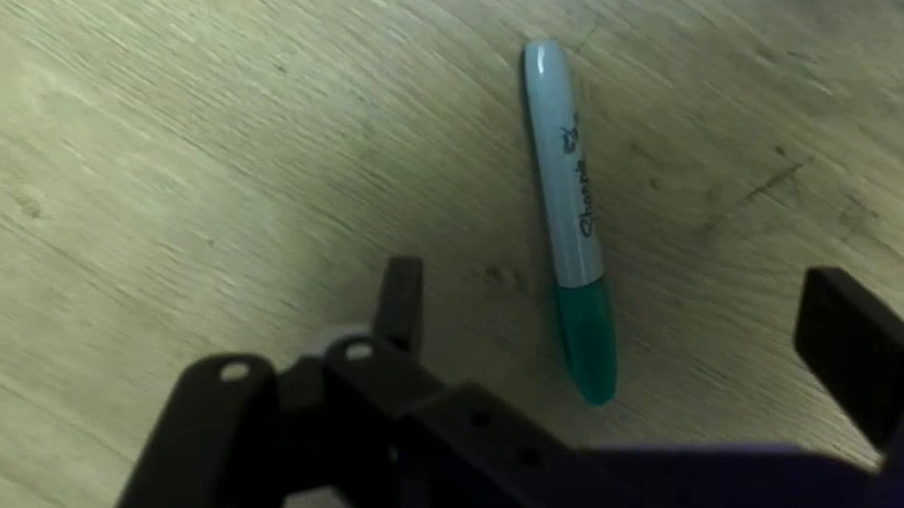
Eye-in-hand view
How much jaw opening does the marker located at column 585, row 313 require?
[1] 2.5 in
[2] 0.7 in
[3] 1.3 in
[2]
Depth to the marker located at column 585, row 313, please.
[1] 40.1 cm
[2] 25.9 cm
[2]
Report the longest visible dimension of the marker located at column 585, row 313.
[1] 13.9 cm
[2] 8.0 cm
[1]
